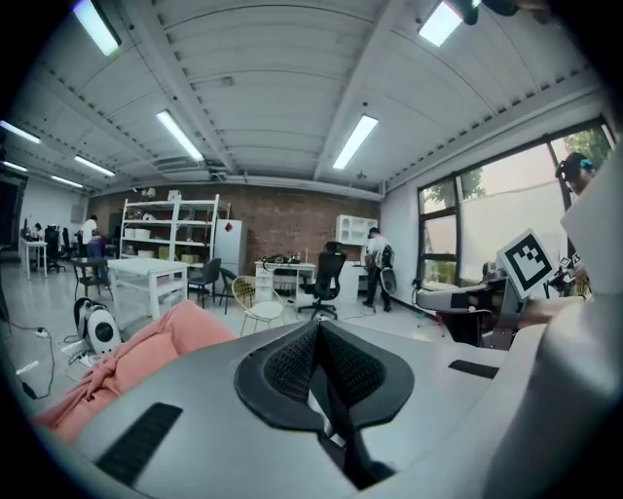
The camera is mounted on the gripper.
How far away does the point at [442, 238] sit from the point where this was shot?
233.6 cm or so.

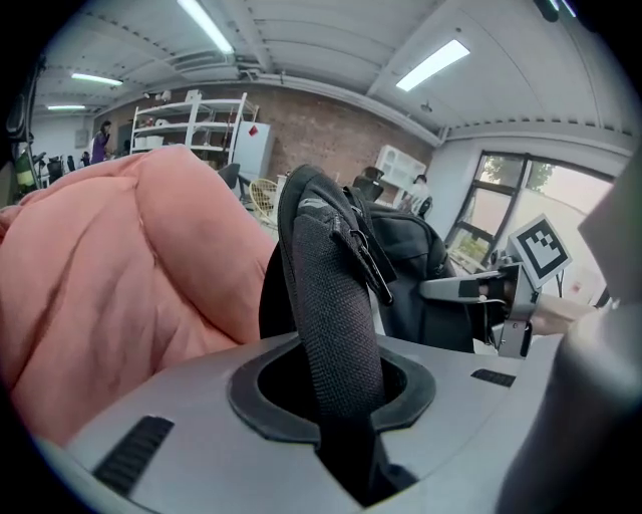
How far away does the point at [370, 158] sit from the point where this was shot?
284.1 cm or so.

